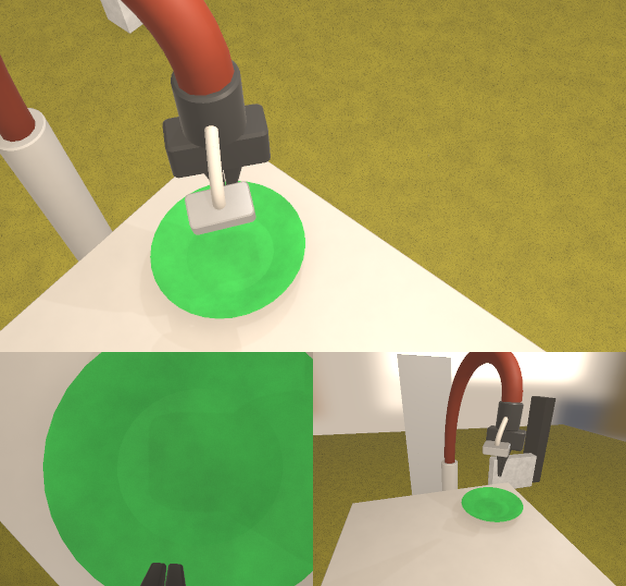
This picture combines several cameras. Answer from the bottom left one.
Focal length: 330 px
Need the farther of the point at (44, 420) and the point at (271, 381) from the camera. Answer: The point at (44, 420).
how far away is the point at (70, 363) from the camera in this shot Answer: ~23 cm.
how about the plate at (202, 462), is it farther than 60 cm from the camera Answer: No.
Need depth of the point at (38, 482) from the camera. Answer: ~27 cm.
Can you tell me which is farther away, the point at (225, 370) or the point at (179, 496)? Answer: The point at (179, 496).
